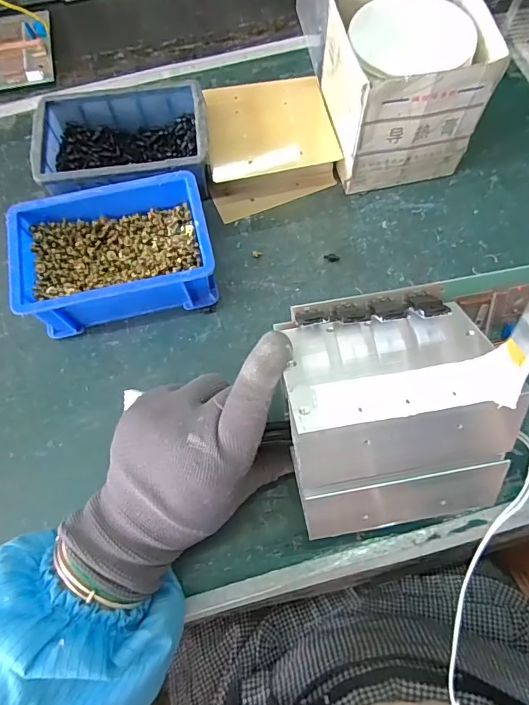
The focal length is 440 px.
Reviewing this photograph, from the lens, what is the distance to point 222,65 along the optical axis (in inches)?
18.71

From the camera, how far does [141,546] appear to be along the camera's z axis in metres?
0.249

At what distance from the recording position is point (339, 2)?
13.45 inches

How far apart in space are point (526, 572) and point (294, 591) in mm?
846

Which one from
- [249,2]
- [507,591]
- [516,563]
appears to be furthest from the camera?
[516,563]

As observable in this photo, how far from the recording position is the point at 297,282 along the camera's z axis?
37.7cm

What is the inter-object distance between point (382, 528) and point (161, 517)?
150mm

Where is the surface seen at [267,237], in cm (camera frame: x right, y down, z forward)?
(0.3, -10.2, 39.5)

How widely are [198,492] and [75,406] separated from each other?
15.9cm

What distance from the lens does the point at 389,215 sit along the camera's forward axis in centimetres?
39.6

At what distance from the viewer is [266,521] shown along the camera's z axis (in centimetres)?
30.8

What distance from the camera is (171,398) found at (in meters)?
0.255

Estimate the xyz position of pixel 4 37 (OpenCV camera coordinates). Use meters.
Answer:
(-0.291, -0.352, 0.495)

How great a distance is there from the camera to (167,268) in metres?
0.346

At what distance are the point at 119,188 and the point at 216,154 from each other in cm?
9.4

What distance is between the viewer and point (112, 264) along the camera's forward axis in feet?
1.177

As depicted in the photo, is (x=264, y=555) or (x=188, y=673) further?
(x=188, y=673)

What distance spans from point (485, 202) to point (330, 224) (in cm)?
14.3

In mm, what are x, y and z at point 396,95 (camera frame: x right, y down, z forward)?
(95, -184, 318)

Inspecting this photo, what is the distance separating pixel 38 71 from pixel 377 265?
16.19 inches

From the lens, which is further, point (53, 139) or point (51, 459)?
point (53, 139)

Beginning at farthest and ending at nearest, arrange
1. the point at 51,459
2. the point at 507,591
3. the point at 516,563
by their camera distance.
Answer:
the point at 516,563 → the point at 507,591 → the point at 51,459
